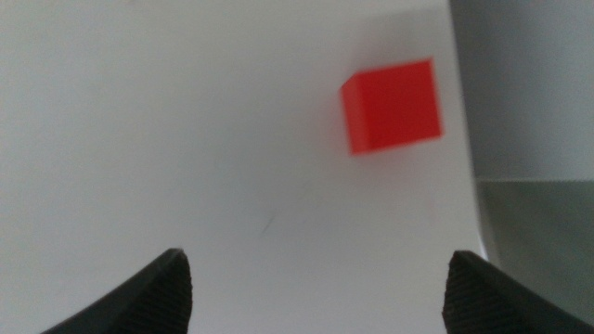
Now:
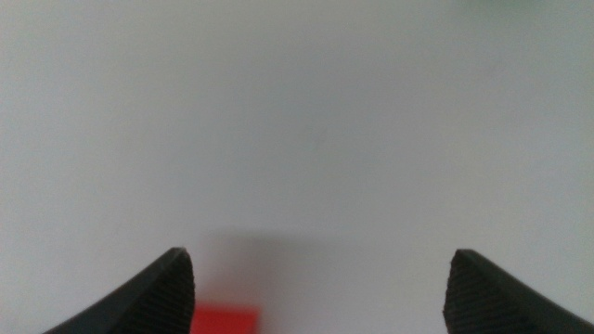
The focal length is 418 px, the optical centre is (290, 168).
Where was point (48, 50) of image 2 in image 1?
out of view
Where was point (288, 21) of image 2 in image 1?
out of view
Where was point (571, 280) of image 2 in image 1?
[22, 128]
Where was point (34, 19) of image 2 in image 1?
out of view
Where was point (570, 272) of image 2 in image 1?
[19, 122]
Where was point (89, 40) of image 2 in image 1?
out of view
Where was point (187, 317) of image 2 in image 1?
on the gripper
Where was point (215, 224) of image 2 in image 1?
out of view
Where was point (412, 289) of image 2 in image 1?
out of view
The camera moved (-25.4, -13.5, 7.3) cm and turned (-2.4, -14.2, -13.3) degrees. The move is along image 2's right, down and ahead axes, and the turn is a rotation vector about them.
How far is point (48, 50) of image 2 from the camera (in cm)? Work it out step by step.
Same point in image 1: out of view, so can't triangulate
Estimated depth ≈ 28.6 cm
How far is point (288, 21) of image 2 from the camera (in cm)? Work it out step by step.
Same point in image 1: out of view, so can't triangulate
Estimated depth ≈ 26.3 cm
